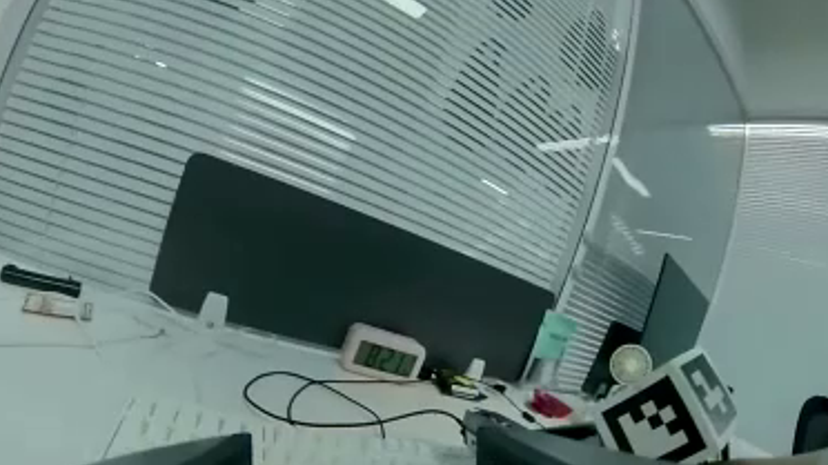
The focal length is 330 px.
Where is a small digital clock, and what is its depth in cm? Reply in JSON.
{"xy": [383, 354], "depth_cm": 55.2}
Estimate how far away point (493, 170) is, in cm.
68.7
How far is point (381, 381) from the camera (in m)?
0.549
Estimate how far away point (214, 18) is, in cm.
44.1
